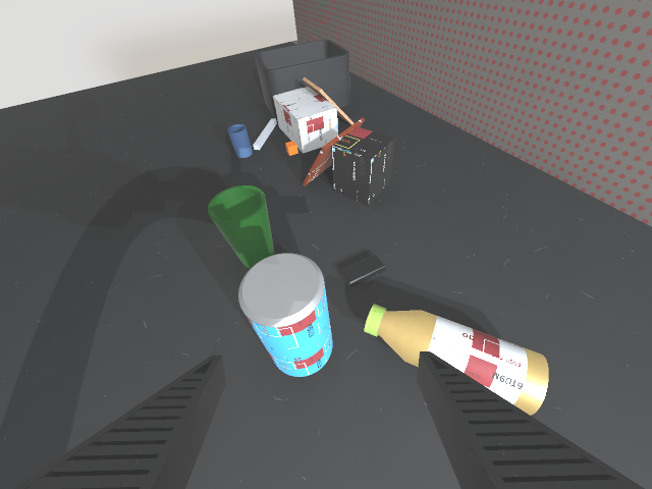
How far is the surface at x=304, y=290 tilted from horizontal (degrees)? 0
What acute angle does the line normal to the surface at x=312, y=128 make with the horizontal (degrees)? 0
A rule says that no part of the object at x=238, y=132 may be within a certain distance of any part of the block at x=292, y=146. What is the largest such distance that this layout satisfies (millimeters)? 70
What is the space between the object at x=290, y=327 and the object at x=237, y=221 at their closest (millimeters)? 81
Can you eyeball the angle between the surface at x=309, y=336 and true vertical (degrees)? 0
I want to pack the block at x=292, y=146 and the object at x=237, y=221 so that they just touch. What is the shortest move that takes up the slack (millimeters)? 226
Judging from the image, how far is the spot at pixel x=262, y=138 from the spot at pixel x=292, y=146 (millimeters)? 88
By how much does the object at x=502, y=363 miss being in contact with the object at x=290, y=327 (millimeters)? 33
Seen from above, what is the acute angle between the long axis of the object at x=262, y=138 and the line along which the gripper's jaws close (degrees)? 77
